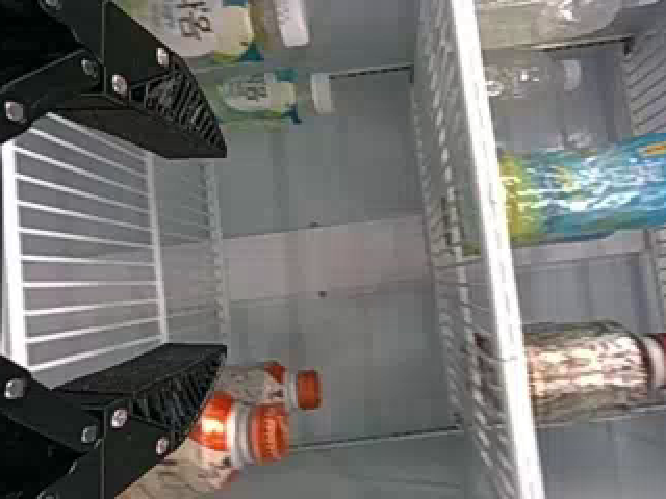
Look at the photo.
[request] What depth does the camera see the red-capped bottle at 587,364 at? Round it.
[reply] 28 centimeters
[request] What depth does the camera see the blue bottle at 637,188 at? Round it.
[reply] 28 centimeters
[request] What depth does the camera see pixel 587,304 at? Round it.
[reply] 56 centimeters
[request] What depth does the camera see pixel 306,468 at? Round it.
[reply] 50 centimeters
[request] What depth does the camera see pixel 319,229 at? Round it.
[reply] 60 centimeters
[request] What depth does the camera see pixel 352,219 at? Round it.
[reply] 60 centimeters
